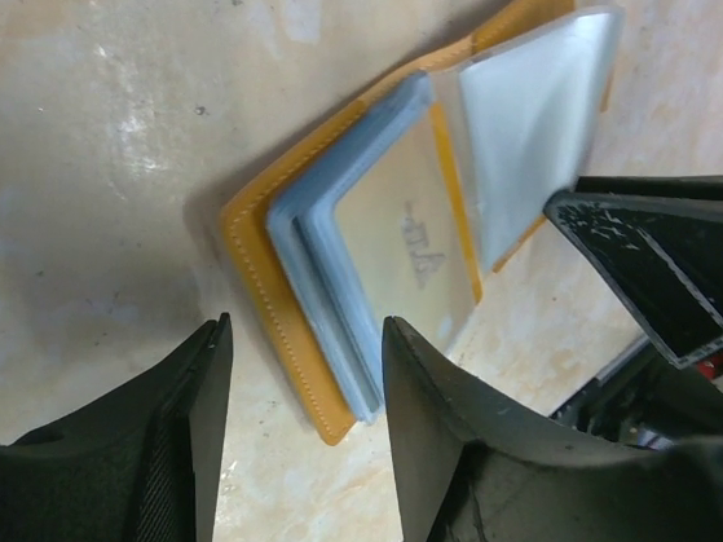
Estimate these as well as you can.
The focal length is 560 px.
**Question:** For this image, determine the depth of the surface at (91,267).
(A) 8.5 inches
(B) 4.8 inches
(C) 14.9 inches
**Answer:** (B)

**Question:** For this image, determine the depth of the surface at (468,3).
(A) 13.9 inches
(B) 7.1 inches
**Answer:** (B)

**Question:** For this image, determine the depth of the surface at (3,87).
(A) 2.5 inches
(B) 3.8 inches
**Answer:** (B)

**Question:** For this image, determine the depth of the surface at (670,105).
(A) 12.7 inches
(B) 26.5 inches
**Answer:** (A)

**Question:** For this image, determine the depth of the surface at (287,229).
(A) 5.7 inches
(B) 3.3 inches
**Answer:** (A)

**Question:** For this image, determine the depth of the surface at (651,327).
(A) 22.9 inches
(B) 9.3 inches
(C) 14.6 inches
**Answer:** (B)

